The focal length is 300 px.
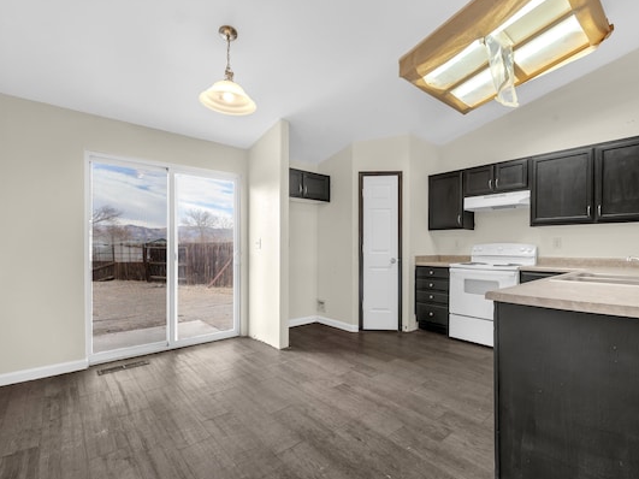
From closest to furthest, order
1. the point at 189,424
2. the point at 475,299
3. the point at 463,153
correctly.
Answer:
1. the point at 189,424
2. the point at 475,299
3. the point at 463,153

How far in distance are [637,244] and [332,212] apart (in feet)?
11.8

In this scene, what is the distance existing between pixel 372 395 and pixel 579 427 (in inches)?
60.0

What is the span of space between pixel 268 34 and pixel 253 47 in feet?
0.62

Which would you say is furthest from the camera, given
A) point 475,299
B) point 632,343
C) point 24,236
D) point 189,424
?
point 475,299

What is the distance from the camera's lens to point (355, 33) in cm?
240

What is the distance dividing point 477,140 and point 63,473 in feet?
16.8

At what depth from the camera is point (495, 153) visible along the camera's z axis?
3905mm

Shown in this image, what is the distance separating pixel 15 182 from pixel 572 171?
549 cm

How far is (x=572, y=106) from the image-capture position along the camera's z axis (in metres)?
3.29

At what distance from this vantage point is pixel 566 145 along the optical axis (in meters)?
3.31

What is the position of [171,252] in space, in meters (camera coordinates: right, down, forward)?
(-1.77, 0.16, 3.76)

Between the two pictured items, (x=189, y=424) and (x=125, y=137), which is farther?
(x=125, y=137)

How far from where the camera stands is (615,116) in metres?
3.00

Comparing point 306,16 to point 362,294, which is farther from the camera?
point 362,294

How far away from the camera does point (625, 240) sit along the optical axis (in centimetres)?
294

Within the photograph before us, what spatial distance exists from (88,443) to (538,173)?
15.3 ft

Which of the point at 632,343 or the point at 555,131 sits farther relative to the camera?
the point at 555,131

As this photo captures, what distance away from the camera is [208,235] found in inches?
159

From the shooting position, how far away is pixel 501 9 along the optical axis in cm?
182

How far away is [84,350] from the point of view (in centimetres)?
319

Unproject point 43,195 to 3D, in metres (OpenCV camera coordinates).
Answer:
(-2.59, -0.41, 3.04)

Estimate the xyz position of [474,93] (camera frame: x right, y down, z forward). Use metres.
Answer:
(1.51, -1.41, 2.81)
